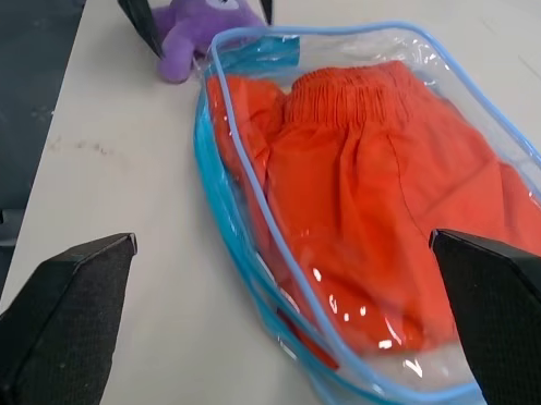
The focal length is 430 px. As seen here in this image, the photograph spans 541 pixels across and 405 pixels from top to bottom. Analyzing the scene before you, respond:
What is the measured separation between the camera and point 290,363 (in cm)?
18.9

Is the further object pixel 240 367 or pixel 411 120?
pixel 411 120

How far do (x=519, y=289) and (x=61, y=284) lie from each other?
7.4 cm

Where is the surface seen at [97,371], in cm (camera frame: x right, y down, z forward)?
(-3.2, 3.1, 7.8)

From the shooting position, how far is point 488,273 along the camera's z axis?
8.0 centimetres

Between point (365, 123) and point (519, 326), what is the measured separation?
189 mm

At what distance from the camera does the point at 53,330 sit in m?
0.06

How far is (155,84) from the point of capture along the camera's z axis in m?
0.33

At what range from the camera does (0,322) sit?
2.41 inches

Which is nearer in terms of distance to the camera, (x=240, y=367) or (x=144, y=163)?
(x=240, y=367)

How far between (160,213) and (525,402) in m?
0.20

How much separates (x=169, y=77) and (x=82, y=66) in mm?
78

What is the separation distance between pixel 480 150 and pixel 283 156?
124 mm

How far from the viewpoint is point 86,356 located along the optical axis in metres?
0.07

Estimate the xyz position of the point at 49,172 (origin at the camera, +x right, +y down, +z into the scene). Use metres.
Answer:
(-0.134, -0.018, 0.260)

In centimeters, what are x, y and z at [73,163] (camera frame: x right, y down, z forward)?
(-12.3, -2.4, 26.8)

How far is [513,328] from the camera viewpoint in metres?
0.07

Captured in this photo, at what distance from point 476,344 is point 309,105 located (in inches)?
7.67

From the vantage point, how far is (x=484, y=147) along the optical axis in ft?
0.86

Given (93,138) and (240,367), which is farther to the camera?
(93,138)

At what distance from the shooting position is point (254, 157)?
9.05 inches
